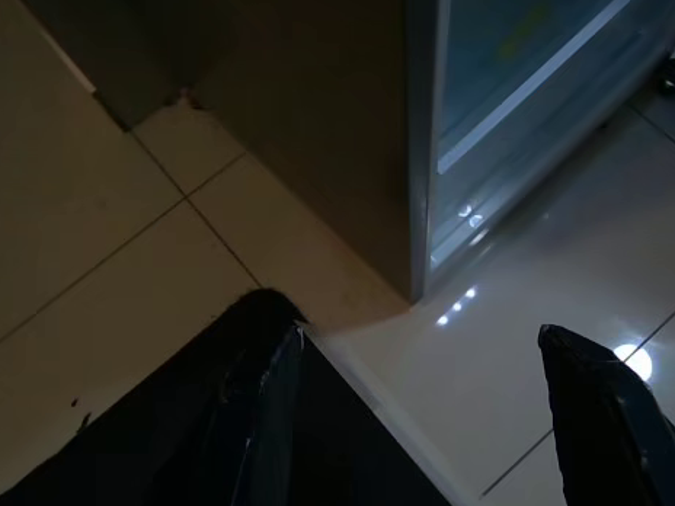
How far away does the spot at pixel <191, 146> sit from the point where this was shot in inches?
36.6 in
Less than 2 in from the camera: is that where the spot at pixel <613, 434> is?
Nope
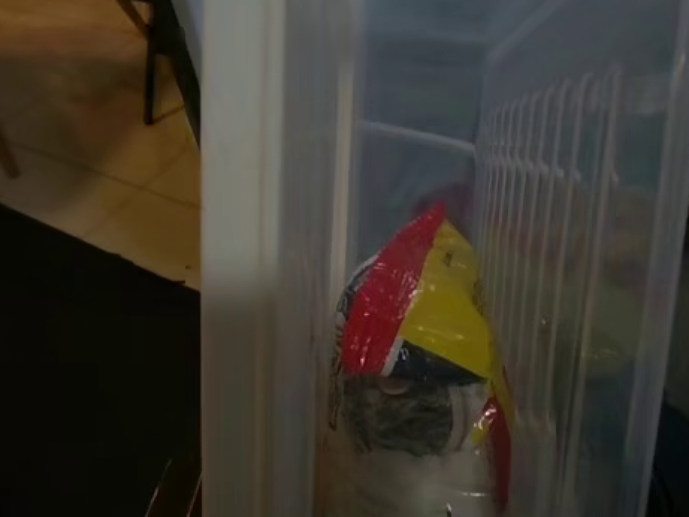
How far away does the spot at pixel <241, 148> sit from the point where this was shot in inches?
2.5 in
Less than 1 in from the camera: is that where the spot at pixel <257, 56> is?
Nope
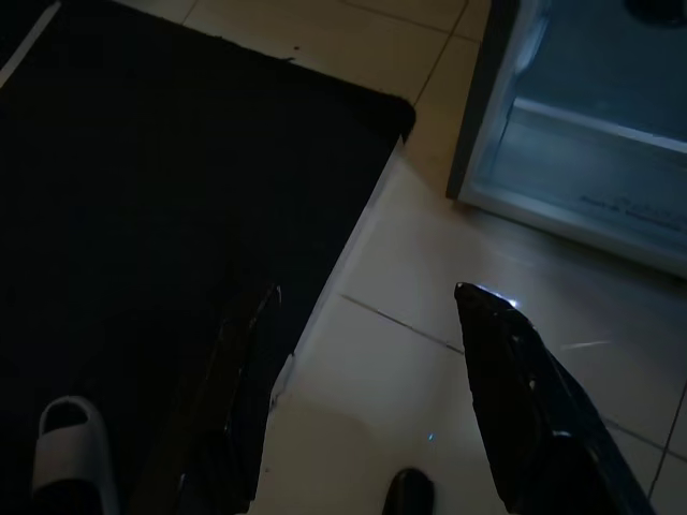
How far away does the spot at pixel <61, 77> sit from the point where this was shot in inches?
38.2 in
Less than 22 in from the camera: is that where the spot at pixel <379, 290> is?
Nope
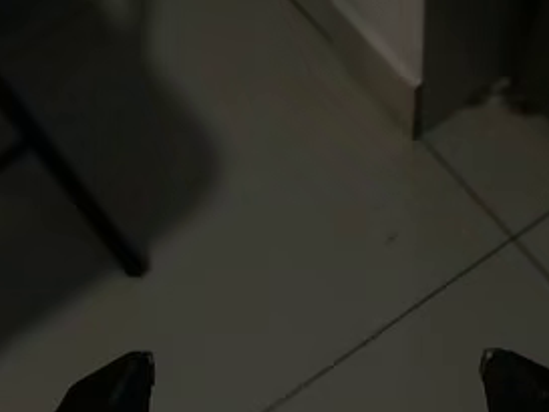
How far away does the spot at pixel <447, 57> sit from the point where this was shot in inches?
32.1 in
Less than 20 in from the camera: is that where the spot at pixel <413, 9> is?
Nope
